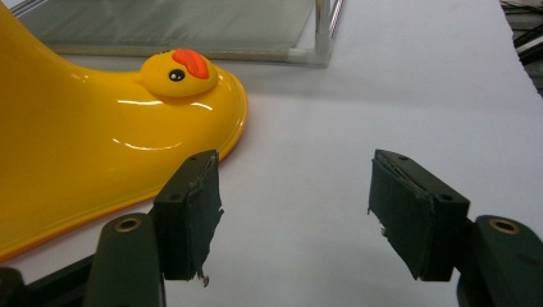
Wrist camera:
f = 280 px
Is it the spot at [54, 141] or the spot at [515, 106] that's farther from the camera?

The spot at [515, 106]

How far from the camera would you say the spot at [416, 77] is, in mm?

206 mm

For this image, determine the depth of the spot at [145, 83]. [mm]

157 mm

